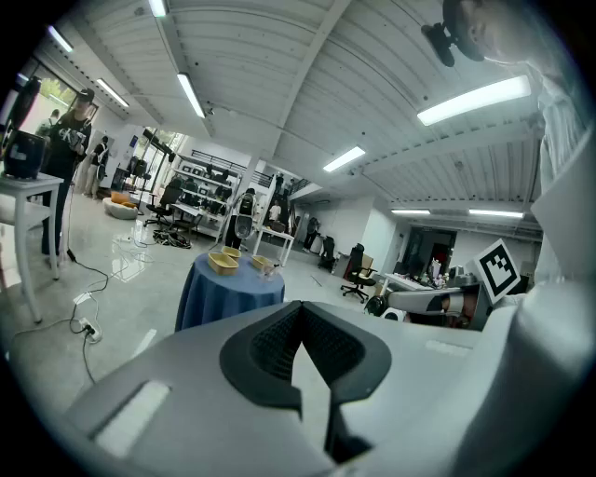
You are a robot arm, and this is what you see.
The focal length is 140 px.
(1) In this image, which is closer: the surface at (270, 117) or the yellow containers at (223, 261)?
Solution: yellow containers at (223, 261)
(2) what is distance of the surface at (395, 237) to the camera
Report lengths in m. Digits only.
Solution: 4.56
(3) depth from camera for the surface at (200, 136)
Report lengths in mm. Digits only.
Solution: 3107
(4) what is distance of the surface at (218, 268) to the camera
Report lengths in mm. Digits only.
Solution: 568
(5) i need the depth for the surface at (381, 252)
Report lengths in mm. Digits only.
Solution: 4370
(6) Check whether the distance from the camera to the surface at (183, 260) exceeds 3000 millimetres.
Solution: No.
